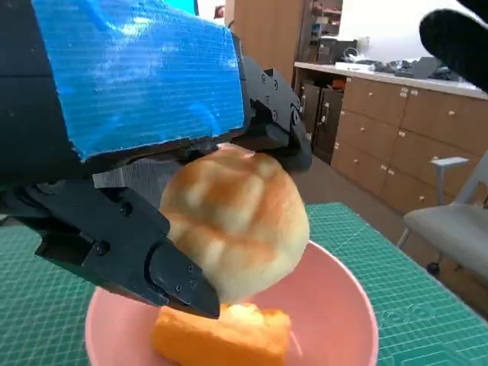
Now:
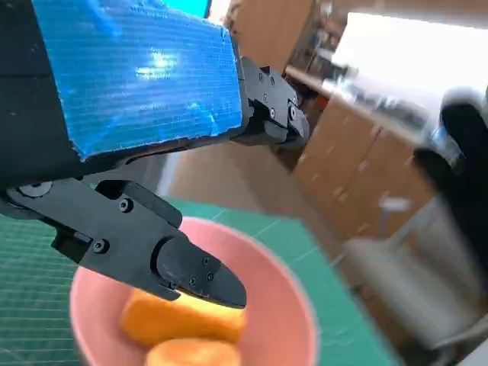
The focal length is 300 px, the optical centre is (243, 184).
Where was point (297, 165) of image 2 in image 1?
[334, 153]
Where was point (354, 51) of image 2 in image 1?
[359, 20]
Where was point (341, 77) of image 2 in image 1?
[352, 55]
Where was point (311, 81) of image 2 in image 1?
[323, 66]
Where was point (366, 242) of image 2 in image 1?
[429, 210]
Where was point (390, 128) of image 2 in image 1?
[421, 84]
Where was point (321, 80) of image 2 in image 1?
[333, 64]
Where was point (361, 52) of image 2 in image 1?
[365, 21]
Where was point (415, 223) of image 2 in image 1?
[481, 174]
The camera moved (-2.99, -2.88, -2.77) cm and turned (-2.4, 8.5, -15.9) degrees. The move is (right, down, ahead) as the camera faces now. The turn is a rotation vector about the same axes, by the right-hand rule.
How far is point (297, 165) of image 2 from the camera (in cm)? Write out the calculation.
Same point in image 1: (334, 153)
Lens distortion: small
Corrected for the turn = (334, 153) rotated by (2.4, -8.5, 15.9) degrees = (294, 161)
Shift in y = 161 - 165 = -4 px, too small to triangulate
Depth by eye ≈ 257.6 cm
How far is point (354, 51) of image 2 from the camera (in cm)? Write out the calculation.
Same point in image 1: (359, 20)
Lens distortion: small
Corrected for the turn = (359, 20) rotated by (2.4, -8.5, 15.9) degrees = (353, 44)
Shift in y = 44 - 51 = -7 px, too small to triangulate
Depth by eye ≈ 279.4 cm
